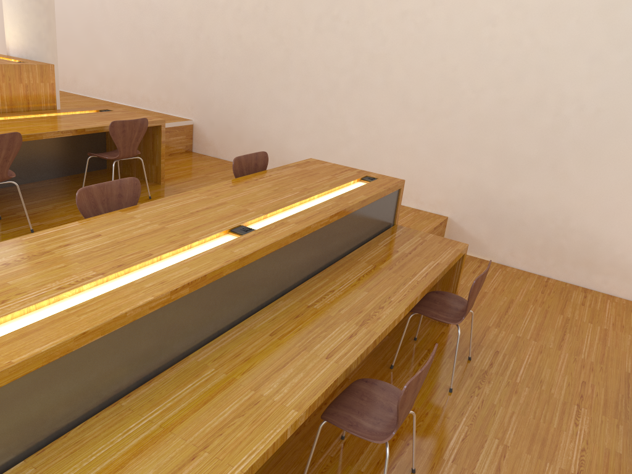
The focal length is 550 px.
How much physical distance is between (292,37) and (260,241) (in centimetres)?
367

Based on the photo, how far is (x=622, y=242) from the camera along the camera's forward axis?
14.7 ft

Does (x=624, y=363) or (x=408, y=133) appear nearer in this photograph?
(x=624, y=363)

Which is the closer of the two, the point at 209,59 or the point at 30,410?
the point at 30,410

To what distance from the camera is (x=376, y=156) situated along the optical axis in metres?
5.37

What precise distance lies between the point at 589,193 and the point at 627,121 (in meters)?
0.62

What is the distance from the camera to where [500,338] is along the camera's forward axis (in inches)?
146

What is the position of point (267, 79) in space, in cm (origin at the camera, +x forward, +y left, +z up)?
(576, 51, 165)

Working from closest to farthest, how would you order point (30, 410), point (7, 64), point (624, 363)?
point (30, 410) < point (624, 363) < point (7, 64)

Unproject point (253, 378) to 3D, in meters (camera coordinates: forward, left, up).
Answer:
(2.00, 0.23, -0.51)

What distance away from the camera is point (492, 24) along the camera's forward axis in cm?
455

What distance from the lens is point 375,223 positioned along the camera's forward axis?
3527 millimetres

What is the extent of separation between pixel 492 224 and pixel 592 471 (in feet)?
8.83

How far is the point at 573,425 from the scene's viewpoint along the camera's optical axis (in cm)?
291

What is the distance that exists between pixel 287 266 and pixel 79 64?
19.2 feet

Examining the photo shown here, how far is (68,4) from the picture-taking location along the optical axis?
6920 mm

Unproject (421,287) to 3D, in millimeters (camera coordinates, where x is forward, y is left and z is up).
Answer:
(2897, -560, -266)

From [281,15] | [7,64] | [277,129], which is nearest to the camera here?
[7,64]

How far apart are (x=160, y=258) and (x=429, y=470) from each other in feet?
5.02

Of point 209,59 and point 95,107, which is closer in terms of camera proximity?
point 95,107

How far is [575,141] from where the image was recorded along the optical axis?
4.47m

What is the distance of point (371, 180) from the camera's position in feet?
12.1

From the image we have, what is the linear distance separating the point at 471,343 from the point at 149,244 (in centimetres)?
229
